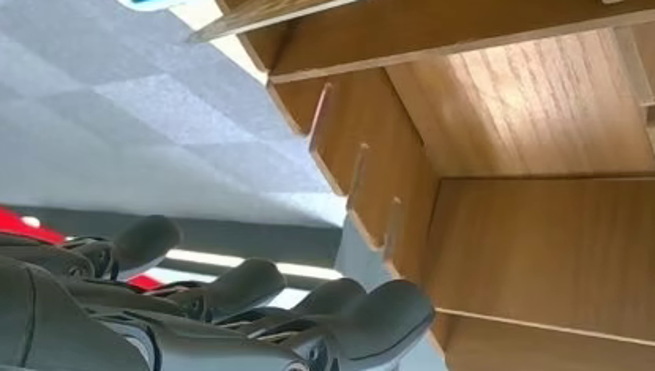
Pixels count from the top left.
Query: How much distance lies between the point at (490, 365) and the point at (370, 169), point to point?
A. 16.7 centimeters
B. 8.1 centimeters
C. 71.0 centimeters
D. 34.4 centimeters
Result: B. 8.1 centimeters
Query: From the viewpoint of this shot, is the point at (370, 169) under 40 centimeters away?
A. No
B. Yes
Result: B. Yes
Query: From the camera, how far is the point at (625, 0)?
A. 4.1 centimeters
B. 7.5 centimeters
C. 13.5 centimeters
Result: C. 13.5 centimeters
